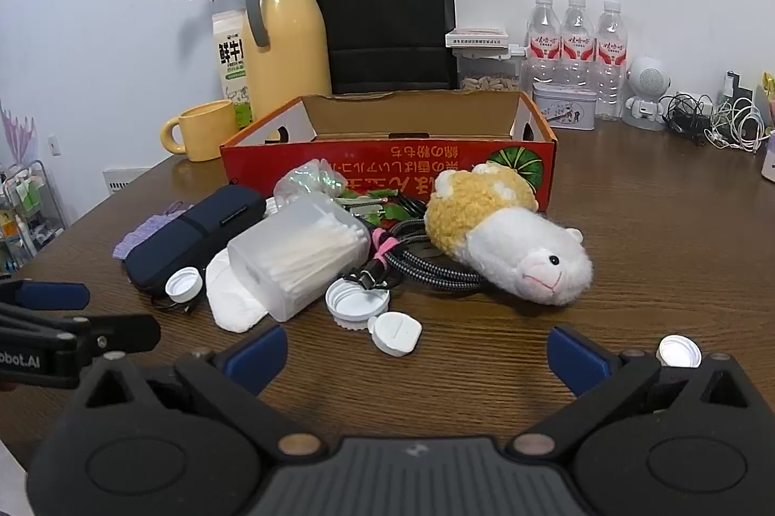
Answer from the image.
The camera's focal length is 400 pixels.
Prompt: Comparing the white flip cap at pixel (395, 331) with the translucent white plastic container at pixel (288, 258), is it an error to call the white flip cap at pixel (395, 331) the smaller one?
Response: No.

Prompt: If you rescaled a life-size picture of the plush hamster to the real size of the white flip cap at pixel (395, 331), would it get bigger?
Response: No.

Prompt: If the gripper drifted off the plush hamster and ended up over the yellow jug, which way did it drift, left or right?
Response: Left.

Prompt: Does a push to the right in the image carry the yellow jug away from or toward the plush hamster?
Response: Toward.

Prompt: Which wording, farther from or closer to, turns 'the yellow jug is ___ the lens than the white flip cap at pixel (395, 331)' into an incorrect statement?
Response: Closer to.

Prompt: If you swept your eyes down from the top edge of the picture, which of the white flip cap at pixel (395, 331) or the plush hamster would you come to first?
Response: The plush hamster.

